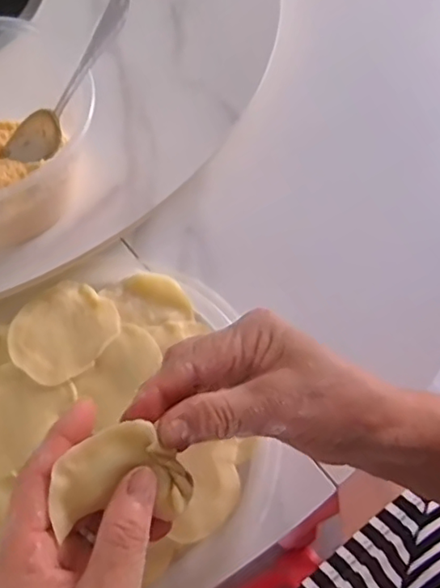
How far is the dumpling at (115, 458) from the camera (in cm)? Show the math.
Opposite edges: (48, 504), (192, 478)
Real size ≈ 7.0 cm
Size in pixels = √((192 − 48)² + (504 − 478)²) = 146 px
Focal length ≈ 560 px
Distance = focal length × real size / size in pixels = 560 × 7.0 / 146 = 26.8 cm
